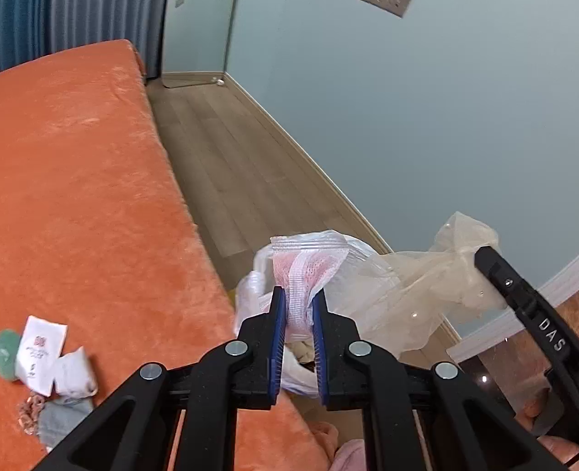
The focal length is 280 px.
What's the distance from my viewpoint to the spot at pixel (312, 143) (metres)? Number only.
1.347
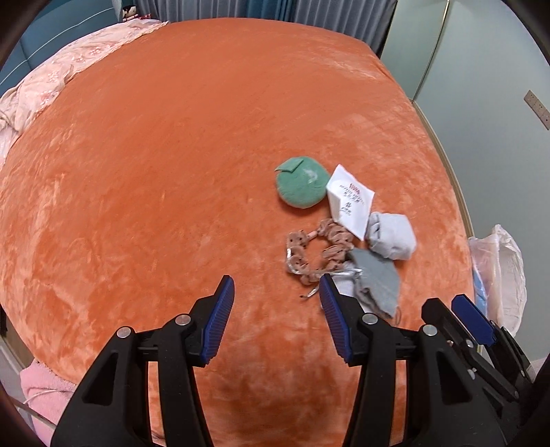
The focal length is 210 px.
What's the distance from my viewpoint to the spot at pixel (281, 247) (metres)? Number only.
0.229
